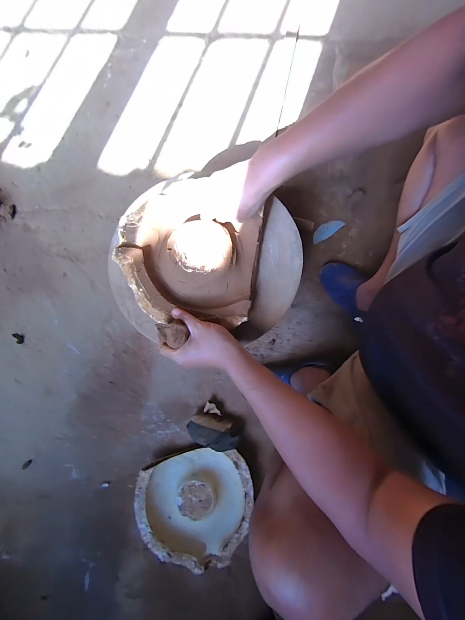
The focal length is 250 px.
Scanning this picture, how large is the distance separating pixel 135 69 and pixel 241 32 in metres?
0.46

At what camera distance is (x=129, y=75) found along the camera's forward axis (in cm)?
99.8

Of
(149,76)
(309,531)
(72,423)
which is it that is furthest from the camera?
(149,76)

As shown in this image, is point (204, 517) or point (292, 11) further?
point (292, 11)

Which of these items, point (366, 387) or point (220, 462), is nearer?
point (366, 387)

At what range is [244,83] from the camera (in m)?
1.06

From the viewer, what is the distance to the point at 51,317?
2.532 ft

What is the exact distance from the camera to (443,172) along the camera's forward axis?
1.436ft

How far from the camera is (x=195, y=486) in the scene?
61.2 centimetres

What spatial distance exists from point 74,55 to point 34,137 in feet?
1.36

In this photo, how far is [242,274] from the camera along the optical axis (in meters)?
0.46

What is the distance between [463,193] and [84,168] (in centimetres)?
107.7

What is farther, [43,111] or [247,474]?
[43,111]

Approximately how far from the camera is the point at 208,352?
1.254 feet

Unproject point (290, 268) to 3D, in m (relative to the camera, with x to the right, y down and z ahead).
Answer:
(0.117, -0.082, 0.505)

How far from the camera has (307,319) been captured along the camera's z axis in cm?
77.1

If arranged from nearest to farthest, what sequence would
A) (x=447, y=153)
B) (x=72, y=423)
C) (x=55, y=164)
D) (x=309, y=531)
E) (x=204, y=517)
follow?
1. (x=309, y=531)
2. (x=447, y=153)
3. (x=204, y=517)
4. (x=72, y=423)
5. (x=55, y=164)

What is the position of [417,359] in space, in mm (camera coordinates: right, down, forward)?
(190, 53, 257)

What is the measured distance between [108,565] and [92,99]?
152.0 centimetres

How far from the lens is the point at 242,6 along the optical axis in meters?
1.05

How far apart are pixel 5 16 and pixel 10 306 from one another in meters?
1.27

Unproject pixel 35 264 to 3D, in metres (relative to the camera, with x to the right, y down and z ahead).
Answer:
(-0.660, -0.147, 0.805)

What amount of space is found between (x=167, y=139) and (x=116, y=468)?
1.11 meters
